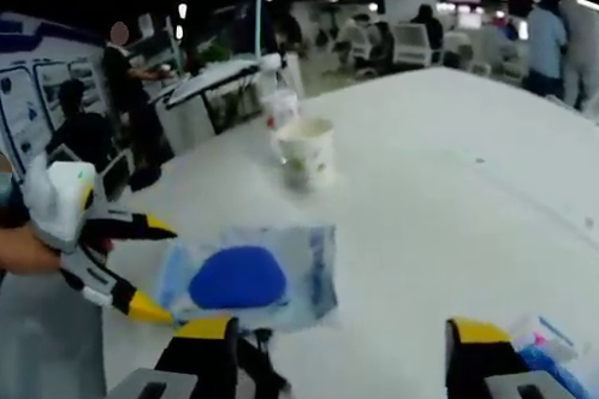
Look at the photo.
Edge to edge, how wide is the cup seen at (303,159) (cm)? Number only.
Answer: 6.3
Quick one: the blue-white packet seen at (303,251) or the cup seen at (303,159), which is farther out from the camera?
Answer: cup
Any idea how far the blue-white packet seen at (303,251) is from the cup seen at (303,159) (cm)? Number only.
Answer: 11.6
